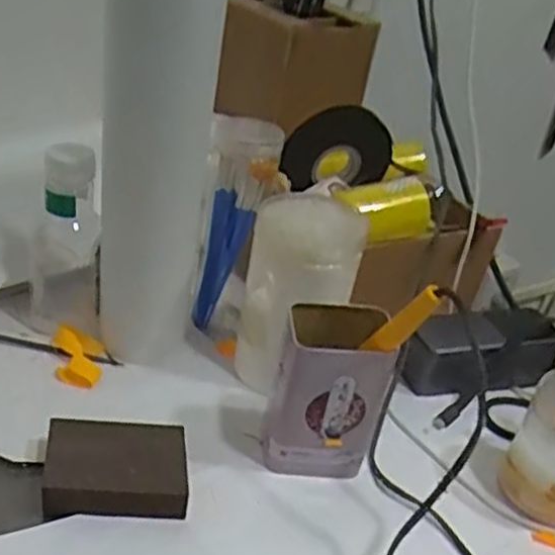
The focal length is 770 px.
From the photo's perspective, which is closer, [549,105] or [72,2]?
[72,2]

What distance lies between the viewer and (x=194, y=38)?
0.568 m

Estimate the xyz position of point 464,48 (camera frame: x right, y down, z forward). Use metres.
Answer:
(0.179, -0.221, 0.837)

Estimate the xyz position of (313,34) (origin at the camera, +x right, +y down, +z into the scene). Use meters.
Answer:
(0.030, -0.225, 0.782)

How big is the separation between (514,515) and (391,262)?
23.6cm

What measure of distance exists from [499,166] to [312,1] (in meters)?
0.641

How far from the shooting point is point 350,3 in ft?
3.187

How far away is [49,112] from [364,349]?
39.5 cm

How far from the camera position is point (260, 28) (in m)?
0.727

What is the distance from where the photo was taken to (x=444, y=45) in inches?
33.08

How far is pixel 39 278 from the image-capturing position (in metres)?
0.683

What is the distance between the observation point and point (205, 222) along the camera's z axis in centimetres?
67.2

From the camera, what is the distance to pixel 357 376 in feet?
1.706

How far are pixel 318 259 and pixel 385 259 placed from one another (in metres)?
0.119

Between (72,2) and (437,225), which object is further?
(437,225)

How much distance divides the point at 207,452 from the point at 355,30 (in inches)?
17.99

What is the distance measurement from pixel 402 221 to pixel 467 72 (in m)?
0.221

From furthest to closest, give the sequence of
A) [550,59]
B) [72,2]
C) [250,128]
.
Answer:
1. [550,59]
2. [250,128]
3. [72,2]

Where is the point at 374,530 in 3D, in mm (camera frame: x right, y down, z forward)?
(66, 172, 518)

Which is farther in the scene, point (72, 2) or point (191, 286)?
point (191, 286)

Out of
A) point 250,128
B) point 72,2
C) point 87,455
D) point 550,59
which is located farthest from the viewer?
point 550,59

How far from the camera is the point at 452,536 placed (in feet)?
1.718

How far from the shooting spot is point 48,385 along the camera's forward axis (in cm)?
60.1
